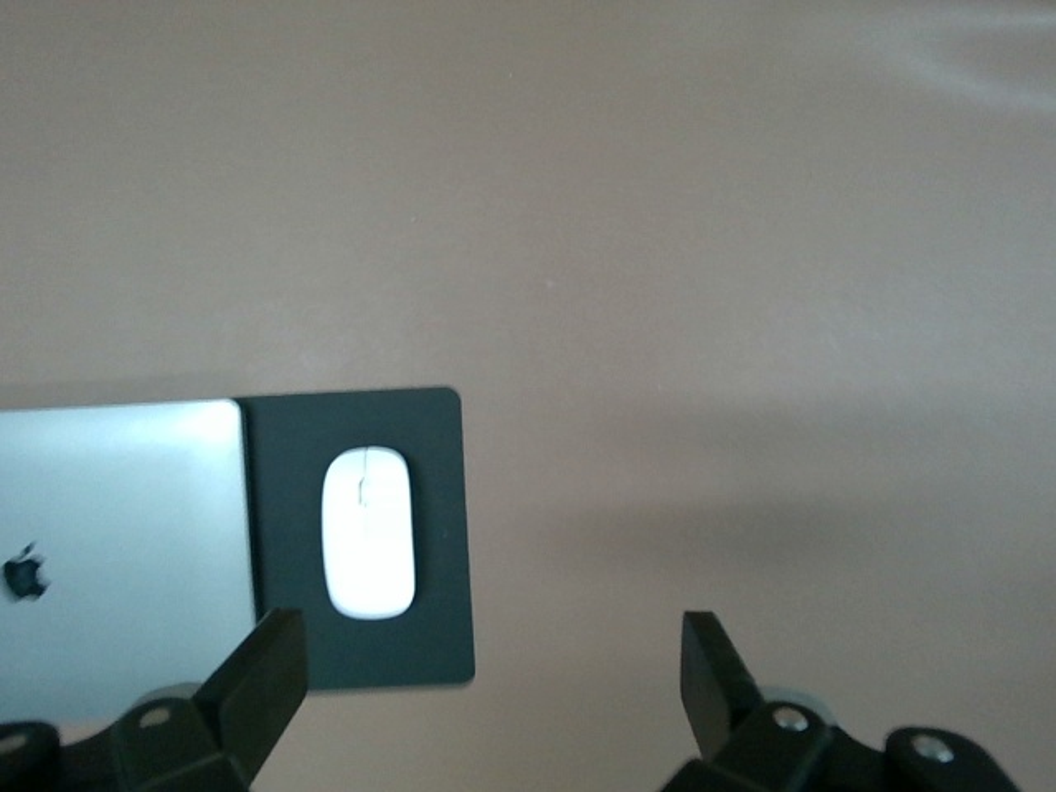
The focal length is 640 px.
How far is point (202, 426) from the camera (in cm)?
42.1
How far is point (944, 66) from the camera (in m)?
0.438
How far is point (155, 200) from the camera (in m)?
0.428
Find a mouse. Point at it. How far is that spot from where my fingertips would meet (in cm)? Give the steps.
Where the fingertips would meet: pixel (493, 644), depth ≈ 16.4 cm
Mouse: pixel (368, 528), depth ≈ 42.3 cm
Ahead = object depth - fingertip depth = 42.3 - 16.4 = 25.9 cm
Right of the fingertips ≈ -9.9 cm
Down from the fingertips ≈ 2.1 cm
Straight-line distance = √(ahead² + right² + down²) = √(25.9² + (-9.9)² + 2.1²) = 27.8 cm
